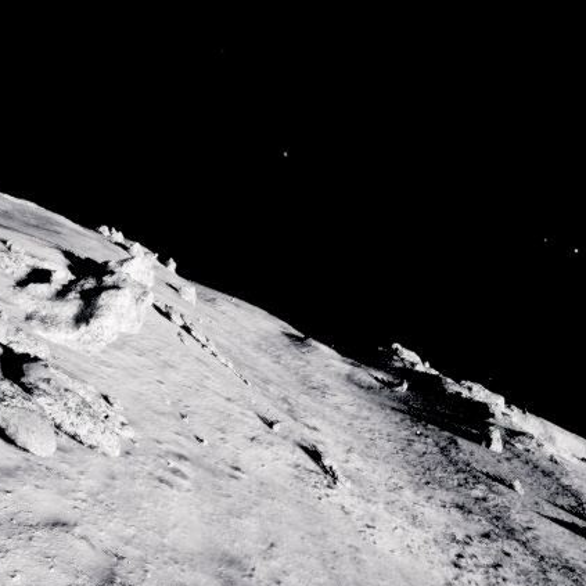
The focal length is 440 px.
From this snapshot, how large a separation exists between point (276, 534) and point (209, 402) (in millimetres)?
7695

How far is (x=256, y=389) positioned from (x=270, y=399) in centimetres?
201

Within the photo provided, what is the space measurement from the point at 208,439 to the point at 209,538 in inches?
248

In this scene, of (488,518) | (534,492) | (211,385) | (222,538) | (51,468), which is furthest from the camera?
(534,492)

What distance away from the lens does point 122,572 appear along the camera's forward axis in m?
6.74

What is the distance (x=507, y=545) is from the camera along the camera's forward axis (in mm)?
32631

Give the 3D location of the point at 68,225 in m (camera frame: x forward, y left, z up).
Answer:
(63.19, 34.25, 10.27)

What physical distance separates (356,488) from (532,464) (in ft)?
194

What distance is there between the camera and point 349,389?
80836mm

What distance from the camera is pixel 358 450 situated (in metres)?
38.7

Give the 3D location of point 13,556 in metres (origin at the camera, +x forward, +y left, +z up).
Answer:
(5.51, 3.50, -3.24)

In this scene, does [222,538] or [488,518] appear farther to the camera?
[488,518]

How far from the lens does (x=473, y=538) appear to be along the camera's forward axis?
97.7 feet

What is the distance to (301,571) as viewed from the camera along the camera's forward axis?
1144 cm

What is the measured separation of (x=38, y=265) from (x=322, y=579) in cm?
1498

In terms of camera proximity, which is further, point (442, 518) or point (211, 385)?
point (442, 518)

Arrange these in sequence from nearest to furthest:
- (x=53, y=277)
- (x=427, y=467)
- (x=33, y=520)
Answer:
1. (x=33, y=520)
2. (x=53, y=277)
3. (x=427, y=467)

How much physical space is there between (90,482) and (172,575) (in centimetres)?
217

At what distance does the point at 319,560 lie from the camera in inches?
507

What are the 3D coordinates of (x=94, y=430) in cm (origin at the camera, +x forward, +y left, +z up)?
(919, 418, -284)

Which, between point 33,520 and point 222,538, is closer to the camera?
point 33,520

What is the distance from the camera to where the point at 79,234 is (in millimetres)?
58141

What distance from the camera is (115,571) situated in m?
6.65
